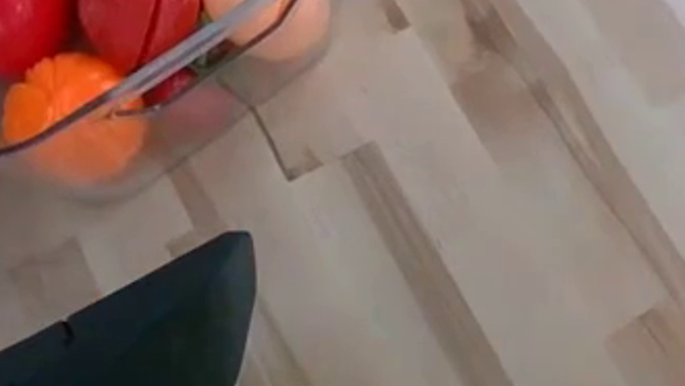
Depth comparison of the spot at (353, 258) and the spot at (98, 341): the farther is the spot at (353, 258).
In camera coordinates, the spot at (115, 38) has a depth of 0.265 metres.
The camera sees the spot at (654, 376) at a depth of 0.288 metres.
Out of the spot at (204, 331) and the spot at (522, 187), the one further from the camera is the spot at (522, 187).
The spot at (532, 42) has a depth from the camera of 0.328 metres.
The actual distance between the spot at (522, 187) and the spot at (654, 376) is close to 0.101 metres.
